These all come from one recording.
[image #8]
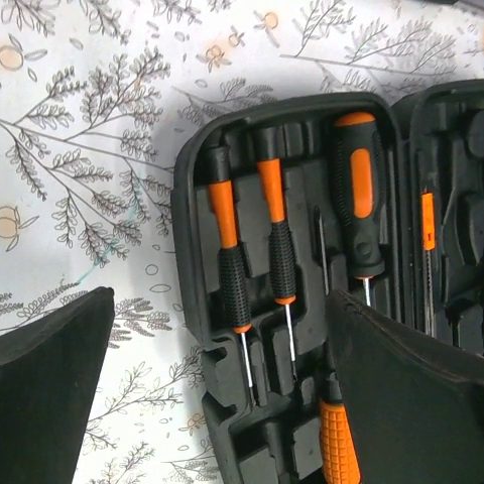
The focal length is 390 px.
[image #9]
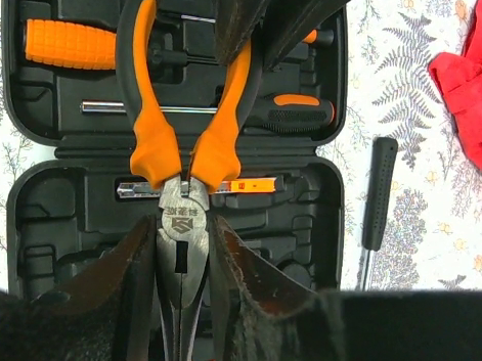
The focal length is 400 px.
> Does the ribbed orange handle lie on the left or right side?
left
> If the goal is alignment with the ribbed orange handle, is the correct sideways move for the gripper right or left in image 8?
right
